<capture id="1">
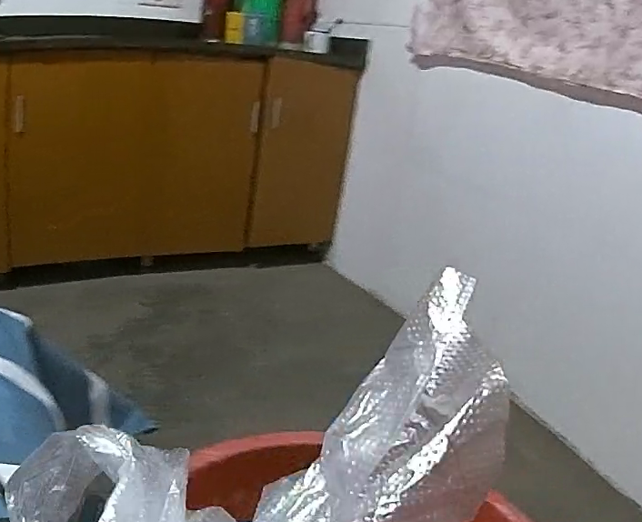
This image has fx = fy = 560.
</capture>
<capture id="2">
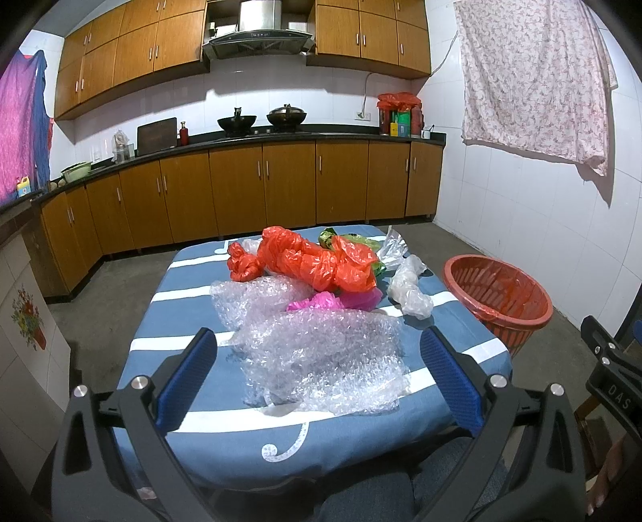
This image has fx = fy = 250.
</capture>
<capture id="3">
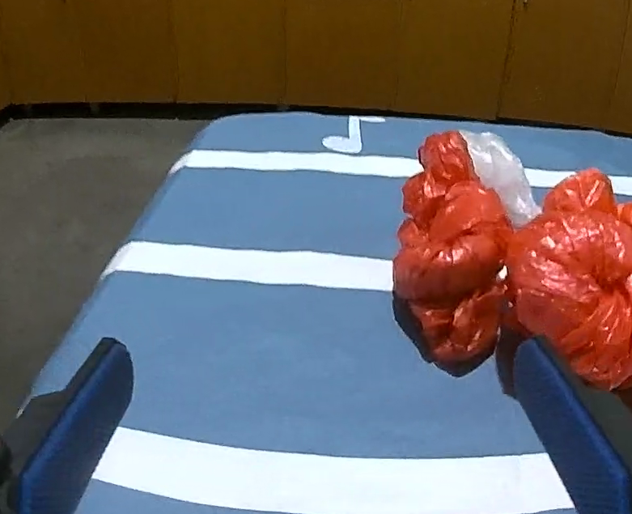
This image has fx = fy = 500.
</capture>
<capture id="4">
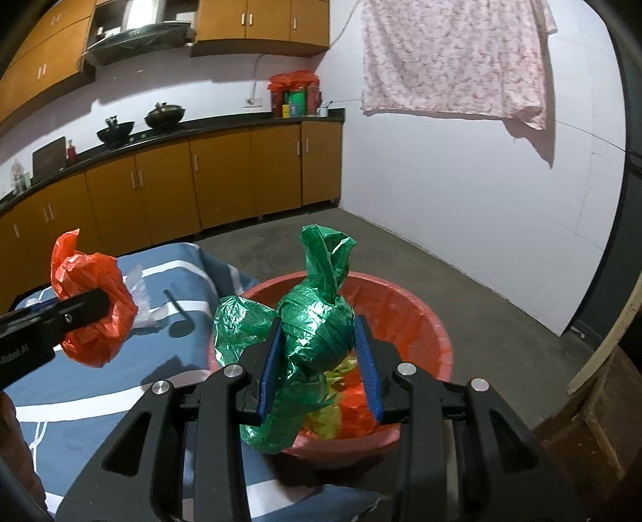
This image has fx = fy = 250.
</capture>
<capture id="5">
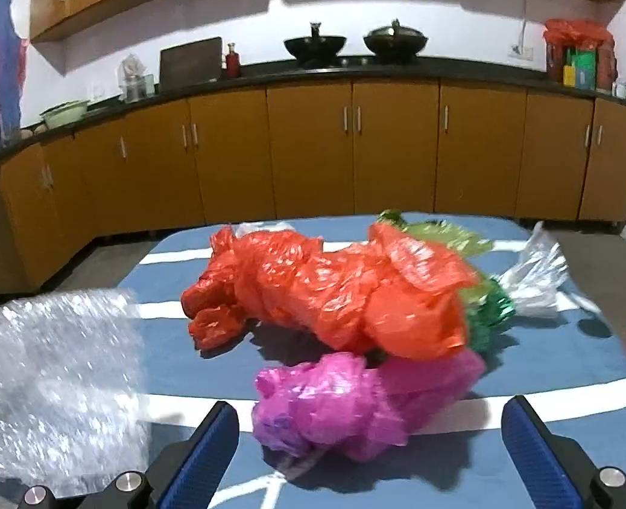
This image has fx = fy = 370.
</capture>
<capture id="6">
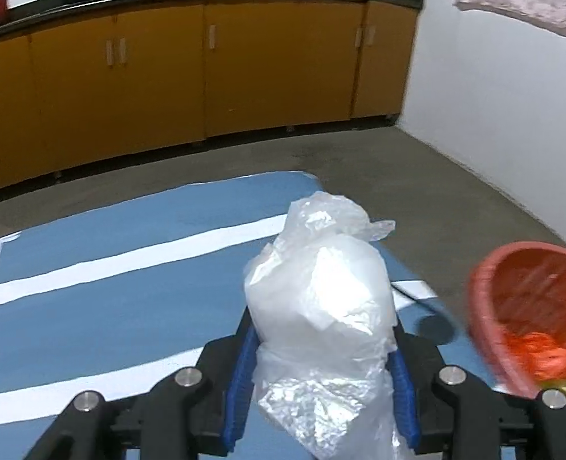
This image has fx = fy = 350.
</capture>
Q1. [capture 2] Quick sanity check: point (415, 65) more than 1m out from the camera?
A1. yes

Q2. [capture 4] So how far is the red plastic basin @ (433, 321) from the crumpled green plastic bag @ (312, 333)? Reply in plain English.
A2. My estimate is 0.24m.

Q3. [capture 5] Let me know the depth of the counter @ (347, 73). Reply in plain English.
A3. Its depth is about 1.46m.

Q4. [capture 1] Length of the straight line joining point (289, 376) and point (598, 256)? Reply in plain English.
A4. It comes to 0.82m.

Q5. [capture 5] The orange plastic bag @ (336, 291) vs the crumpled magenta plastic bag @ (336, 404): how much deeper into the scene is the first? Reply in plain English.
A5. By about 0.04m.

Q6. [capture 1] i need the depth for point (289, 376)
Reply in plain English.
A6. That's 1.36m.

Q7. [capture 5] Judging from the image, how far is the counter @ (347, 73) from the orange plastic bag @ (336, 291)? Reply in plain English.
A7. Approximately 1.49m.

